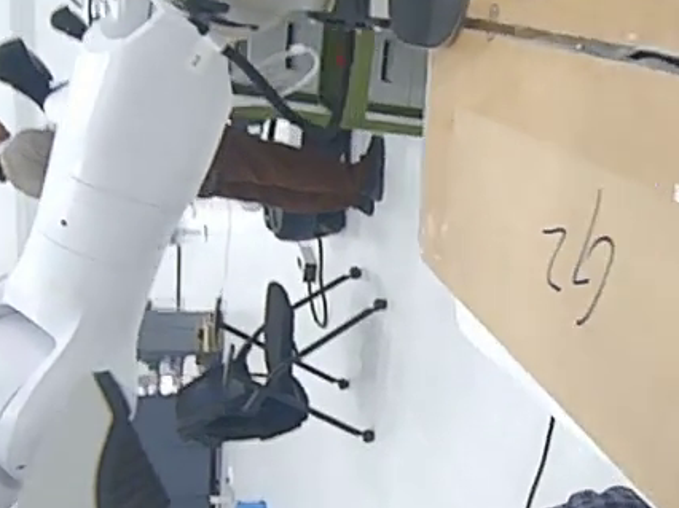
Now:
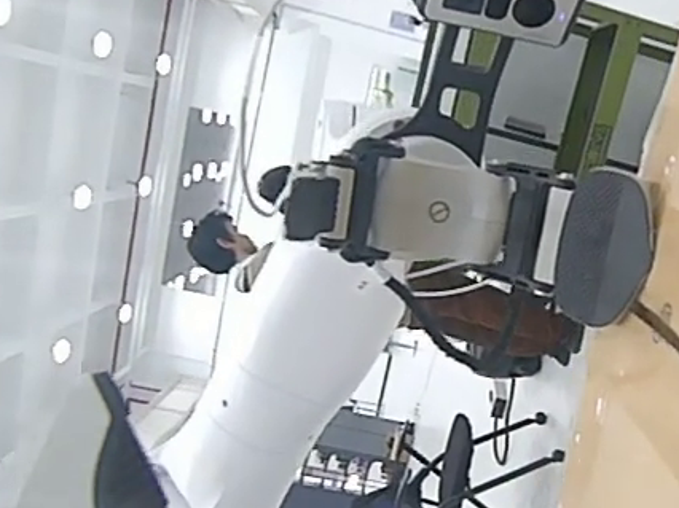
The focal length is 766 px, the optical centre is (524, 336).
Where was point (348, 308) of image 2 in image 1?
[181, 91]
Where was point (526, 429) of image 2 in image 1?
[342, 286]
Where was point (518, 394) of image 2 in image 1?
[327, 253]
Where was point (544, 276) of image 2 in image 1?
[379, 11]
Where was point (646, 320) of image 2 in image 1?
[477, 28]
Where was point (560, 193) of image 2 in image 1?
out of view
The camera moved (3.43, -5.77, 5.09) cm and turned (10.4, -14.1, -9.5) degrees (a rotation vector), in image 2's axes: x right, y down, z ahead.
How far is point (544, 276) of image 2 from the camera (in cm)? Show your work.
Same point in image 1: (379, 11)
Lens distortion: small
Without the rotation = (379, 11) rotated by (-10.4, 14.1, 9.5) degrees = (613, 164)
Shift in y = 164 - 276 = -112 px
Pixels from centre = 164 - 336 = -172 px
Depth = (focal length · move down - pixels from centre · move ahead) / shift = (766 · (-5.77) - (-172) · 5.09) / (-112) = (-4419.82 - (-875.48)) / (-112) = -3544.34 / (-112) = 31.6 cm
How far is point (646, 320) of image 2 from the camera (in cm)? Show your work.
Same point in image 1: (477, 28)
Lens distortion: small
Without the rotation = (477, 28) rotated by (-10.4, 14.1, 9.5) degrees = (703, 187)
Shift in y = 187 - 320 = -133 px
Pixels from centre = 187 - 336 = -149 px
Depth = (focal length · move down - pixels from centre · move ahead) / shift = (766 · (-5.77) - (-149) · 5.09) / (-133) = (-4419.82 - (-758.41)) / (-133) = -3661.41 / (-133) = 27.5 cm
